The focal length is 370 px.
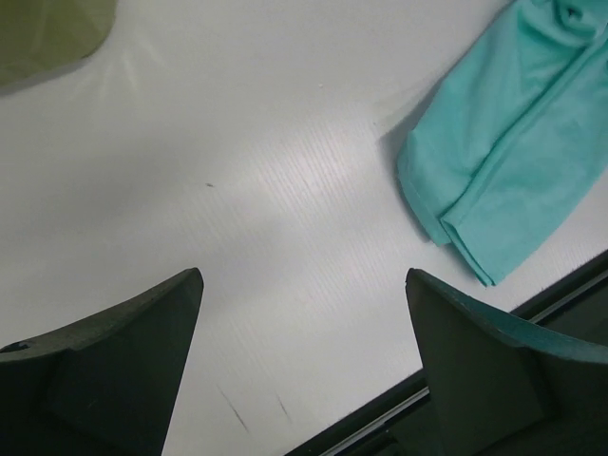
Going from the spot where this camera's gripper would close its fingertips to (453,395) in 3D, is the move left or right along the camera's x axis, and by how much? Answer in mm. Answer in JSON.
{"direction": "right", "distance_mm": 43}

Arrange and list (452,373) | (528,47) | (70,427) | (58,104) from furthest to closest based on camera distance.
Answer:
(528,47), (58,104), (452,373), (70,427)

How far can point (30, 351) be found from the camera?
0.071 metres

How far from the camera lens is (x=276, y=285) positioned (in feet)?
1.137

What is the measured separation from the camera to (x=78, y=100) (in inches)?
11.52

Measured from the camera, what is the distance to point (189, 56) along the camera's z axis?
12.03 inches

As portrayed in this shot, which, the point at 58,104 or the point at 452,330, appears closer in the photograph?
the point at 452,330

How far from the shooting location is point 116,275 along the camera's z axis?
0.315 m

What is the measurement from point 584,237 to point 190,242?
427mm

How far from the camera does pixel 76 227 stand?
0.999ft

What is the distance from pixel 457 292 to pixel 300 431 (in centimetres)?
31.6

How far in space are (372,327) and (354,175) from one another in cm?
15.2

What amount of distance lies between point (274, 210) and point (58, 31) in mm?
199

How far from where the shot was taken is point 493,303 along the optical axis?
1.321 feet

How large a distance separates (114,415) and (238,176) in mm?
259

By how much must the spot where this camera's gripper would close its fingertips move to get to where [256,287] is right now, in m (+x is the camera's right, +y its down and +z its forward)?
(-0.044, 0.032, 0.193)

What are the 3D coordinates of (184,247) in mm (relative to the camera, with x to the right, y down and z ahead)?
(-106, 12, 325)

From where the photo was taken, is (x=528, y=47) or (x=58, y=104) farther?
(x=528, y=47)

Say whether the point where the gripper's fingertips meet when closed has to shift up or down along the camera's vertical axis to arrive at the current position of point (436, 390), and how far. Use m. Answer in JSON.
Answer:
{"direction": "down", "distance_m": 0.033}

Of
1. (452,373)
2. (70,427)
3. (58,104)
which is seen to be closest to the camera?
(70,427)

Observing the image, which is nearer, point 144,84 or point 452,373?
point 452,373

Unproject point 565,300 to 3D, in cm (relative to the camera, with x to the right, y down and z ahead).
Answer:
(29.8, 7.7, 42.3)

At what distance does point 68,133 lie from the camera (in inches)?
11.58

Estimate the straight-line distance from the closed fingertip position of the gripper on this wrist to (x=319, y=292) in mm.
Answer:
211

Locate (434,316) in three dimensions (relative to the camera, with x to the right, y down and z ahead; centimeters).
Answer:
(4.1, 2.6, 11.8)

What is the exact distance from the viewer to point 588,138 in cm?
40.0

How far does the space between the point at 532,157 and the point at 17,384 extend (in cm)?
44.7
